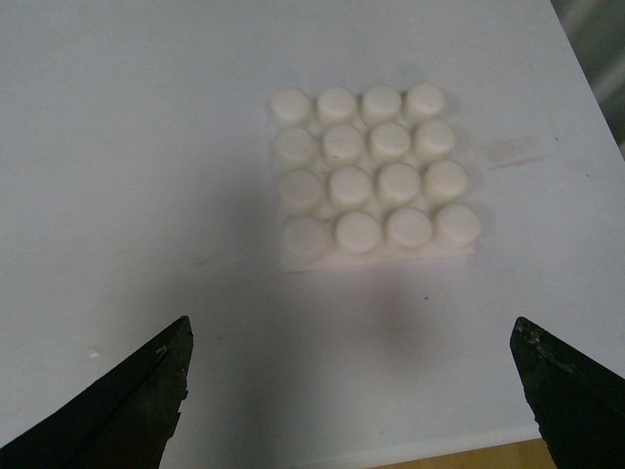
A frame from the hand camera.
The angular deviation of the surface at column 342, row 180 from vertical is 82 deg.
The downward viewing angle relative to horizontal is 68 deg.
